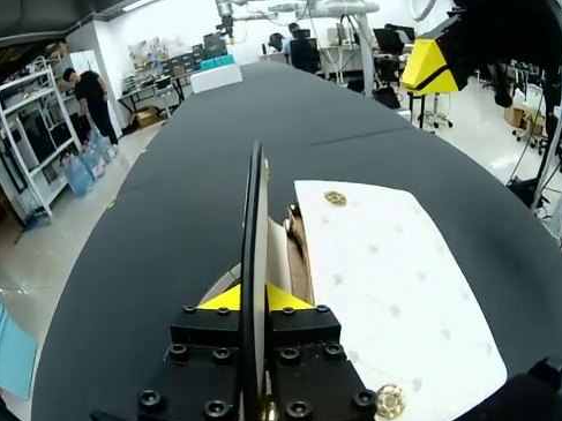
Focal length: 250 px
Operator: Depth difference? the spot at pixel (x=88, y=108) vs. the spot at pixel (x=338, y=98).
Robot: 77.6 in
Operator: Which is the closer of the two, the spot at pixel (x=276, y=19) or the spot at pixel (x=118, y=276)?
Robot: The spot at pixel (x=118, y=276)
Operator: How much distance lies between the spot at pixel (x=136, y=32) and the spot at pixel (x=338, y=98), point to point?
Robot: 221.9 in
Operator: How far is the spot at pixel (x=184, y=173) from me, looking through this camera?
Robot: 17.7 in
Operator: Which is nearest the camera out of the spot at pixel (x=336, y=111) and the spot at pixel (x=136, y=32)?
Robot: The spot at pixel (x=336, y=111)
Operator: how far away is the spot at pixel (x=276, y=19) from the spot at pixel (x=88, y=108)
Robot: 121.1 in
